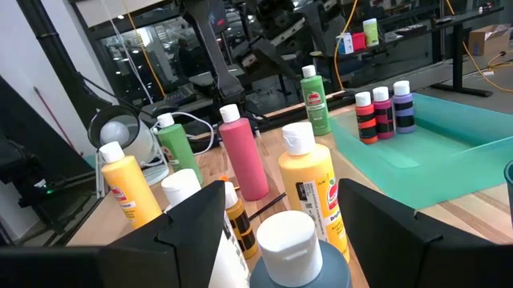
Input: Would shifting the white cap at pixel (x=287, y=240) a little to the left in the picture bring it closer to the white-capped orange bottle at pixel (x=131, y=190) there?
Output: yes
Input: Would a gripper starting at the left edge of the image have less or more risk of hitting the green bottle at pixel (x=177, y=149) than one at the right edge?
Output: more
Input: Suppose two copies of the green bottle at pixel (x=177, y=149) slid sideways at the same speed in opposite directions. Which way, right or left, is the one that exits the photo last going?
Output: right
Input: If this photo were flipped horizontally, left to right, would the white-capped orange bottle at pixel (x=131, y=190) be on the left or right side of the white cap at pixel (x=287, y=240)?
Output: right
Input: Which direction should the green bottle at pixel (x=177, y=149) be pushed, away from the camera or toward the camera, so it ends up the same distance from the lens as the white cap at pixel (x=287, y=240)?
Output: toward the camera
